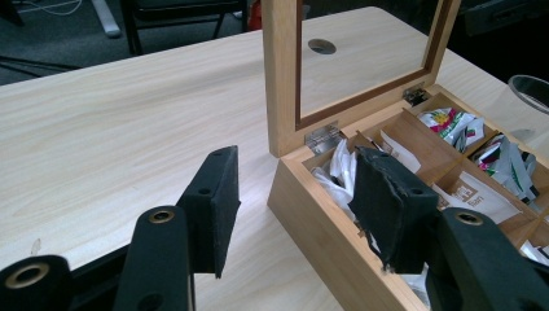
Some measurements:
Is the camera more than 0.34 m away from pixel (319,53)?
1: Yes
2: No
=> 2
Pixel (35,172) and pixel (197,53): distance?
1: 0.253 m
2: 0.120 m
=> 1
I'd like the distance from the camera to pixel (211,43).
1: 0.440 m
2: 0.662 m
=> 1
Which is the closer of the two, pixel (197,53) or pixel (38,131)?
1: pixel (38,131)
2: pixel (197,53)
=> 1
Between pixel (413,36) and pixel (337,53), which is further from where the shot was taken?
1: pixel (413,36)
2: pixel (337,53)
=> 1
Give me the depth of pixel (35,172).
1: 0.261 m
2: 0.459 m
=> 1
